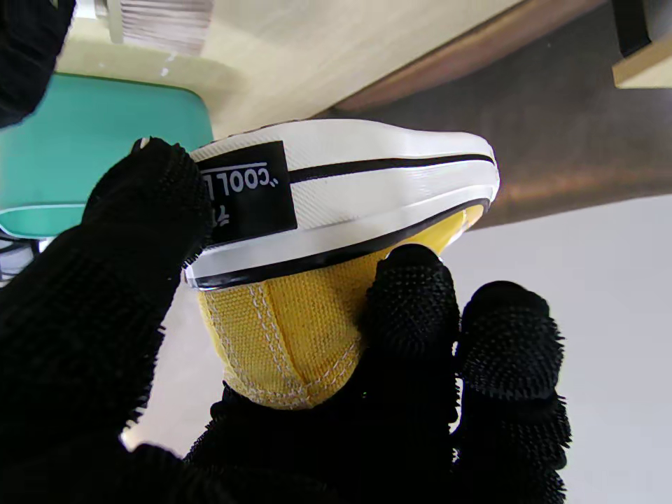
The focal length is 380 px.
Q1. What is the distance between the camera and the spot at pixel column 657, row 214, in cm?
A1. 35.4 centimeters

Q2. Distance of the spot at pixel column 657, row 214 relative to the spot at pixel column 246, row 307, in cm?
A2. 39.6 centimeters

Q3. If you measured from the camera, would the spot at pixel column 633, row 166 or the spot at pixel column 260, row 255 be closer?
A3. the spot at pixel column 260, row 255

Q4. Depth-wise, which is further back, the spot at pixel column 129, row 379 or the spot at pixel column 246, row 307?
A4. the spot at pixel column 246, row 307

Q5. How far away does the spot at pixel column 344, row 210 sit from the point where this was shot, in cm?
A5. 11.4 centimeters

Q6. what is distance of the spot at pixel column 342, row 155 to the camera
Give it in cm.
A6. 11.7 centimeters

Q7. Straight-line distance, the spot at pixel column 344, row 210 to the spot at pixel column 633, row 166, in cm?
A7. 36.7 centimeters

